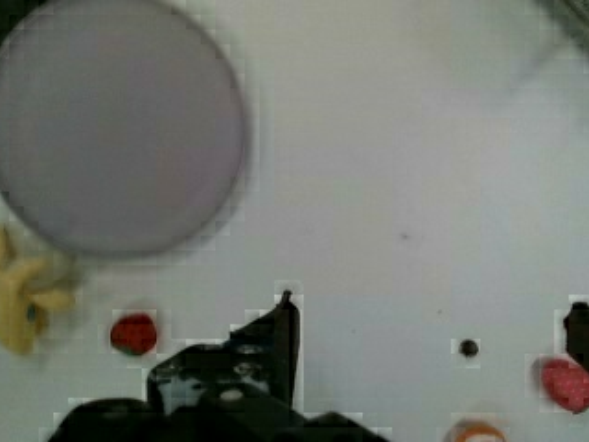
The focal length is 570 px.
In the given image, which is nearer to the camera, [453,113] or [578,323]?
[578,323]

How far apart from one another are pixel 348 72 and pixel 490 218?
0.641 feet

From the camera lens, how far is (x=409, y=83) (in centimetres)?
53.9

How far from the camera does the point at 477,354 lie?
0.545 m

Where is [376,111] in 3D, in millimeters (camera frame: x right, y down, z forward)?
(79, -105, 542)

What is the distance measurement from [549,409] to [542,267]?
0.137m

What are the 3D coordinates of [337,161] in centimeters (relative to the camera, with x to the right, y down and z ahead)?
(4.2, -5.8, 54.6)

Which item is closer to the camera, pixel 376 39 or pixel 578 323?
pixel 578 323

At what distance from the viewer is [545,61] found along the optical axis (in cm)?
53.1

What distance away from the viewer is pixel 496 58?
1.753 feet

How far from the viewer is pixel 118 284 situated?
1.837ft

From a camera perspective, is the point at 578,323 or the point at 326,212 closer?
the point at 578,323

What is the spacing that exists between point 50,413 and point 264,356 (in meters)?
0.530

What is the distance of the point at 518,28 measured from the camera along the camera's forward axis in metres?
0.531

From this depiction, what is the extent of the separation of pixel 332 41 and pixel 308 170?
12.4 cm

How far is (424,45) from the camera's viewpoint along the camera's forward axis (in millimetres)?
536

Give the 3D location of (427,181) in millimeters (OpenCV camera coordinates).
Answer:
(129, -38, 544)

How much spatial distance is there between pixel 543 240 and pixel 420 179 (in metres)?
0.132

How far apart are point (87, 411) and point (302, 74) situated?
475 millimetres

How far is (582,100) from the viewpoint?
53.1cm

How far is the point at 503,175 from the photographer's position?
539 mm
